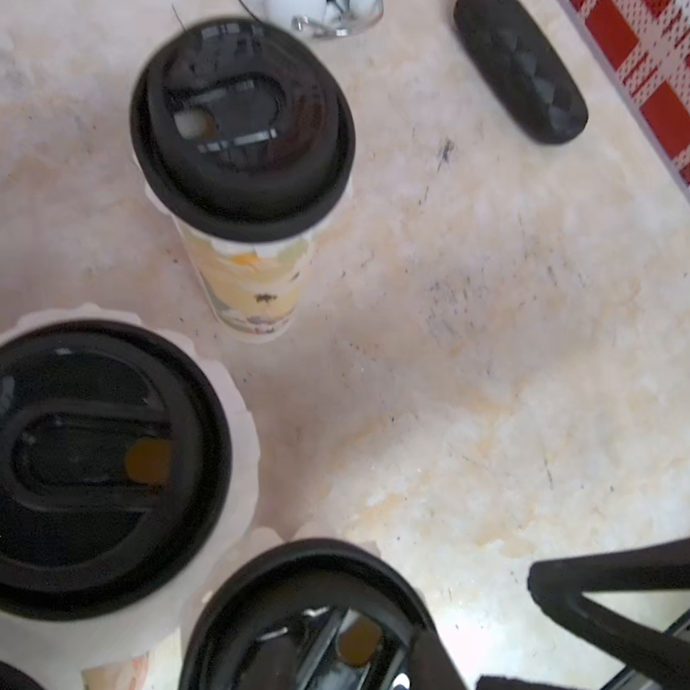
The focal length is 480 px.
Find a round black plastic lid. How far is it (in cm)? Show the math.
Location: (244, 126)
Edge pixels: (157, 195), (326, 71)
Apparent size = √((326 − 157)² + (195 − 71)²) = 210 px
Physical size ≈ 8.2 cm
Depth = focal length × physical size / apparent size = 480 × 8.2 / 210 = 18.7 cm
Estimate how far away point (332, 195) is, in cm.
19.3
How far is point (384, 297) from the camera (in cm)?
38.1
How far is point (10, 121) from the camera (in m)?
0.357
